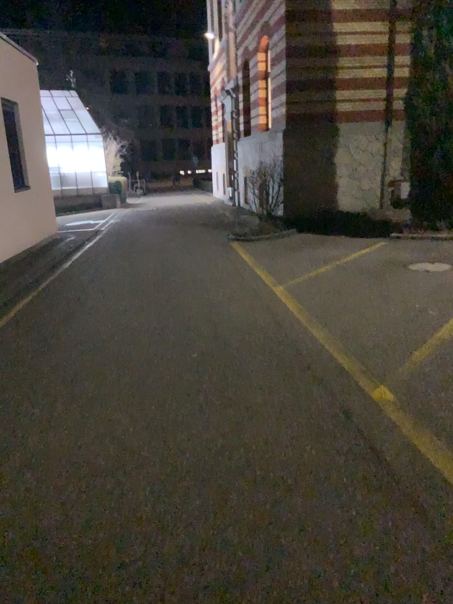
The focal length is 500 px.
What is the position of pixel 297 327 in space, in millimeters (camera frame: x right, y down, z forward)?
(690, 313, 4797)

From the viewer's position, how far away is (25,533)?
2230mm

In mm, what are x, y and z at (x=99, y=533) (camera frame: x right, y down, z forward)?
(-557, 1048, 2199)

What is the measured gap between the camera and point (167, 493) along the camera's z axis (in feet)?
8.04

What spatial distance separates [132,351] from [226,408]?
1.46 meters

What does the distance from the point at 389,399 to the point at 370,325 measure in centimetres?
148

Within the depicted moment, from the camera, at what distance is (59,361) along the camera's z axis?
4348 mm

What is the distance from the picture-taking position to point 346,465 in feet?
8.52

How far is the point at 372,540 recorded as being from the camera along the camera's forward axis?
2072 millimetres

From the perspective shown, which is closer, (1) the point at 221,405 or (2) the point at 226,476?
(2) the point at 226,476

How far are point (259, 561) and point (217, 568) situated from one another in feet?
0.56

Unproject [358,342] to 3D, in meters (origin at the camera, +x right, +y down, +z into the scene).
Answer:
(1.16, 0.41, 4.34)

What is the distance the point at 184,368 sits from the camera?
13.2ft

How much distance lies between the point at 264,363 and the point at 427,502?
190 cm

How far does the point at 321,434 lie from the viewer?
115 inches

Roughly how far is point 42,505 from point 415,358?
282cm

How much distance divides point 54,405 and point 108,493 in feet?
3.90

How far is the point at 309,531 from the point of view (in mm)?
2146

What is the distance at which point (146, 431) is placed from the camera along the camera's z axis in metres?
3.05
